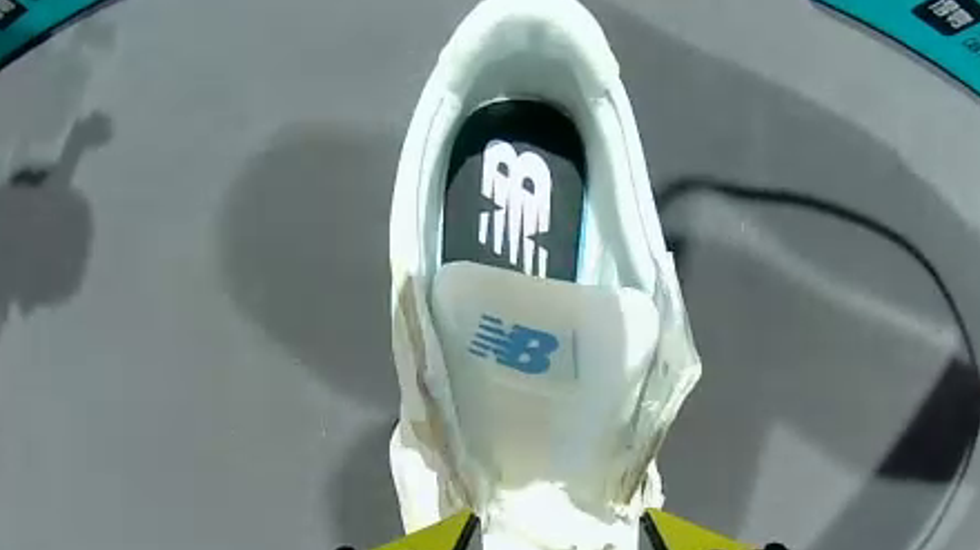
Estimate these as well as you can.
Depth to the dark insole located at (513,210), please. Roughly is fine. about 18 cm
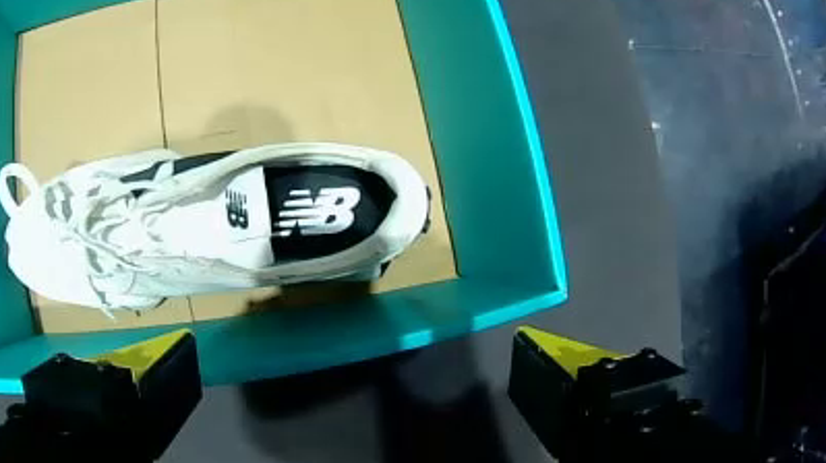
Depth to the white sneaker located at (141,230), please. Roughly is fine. about 23 cm
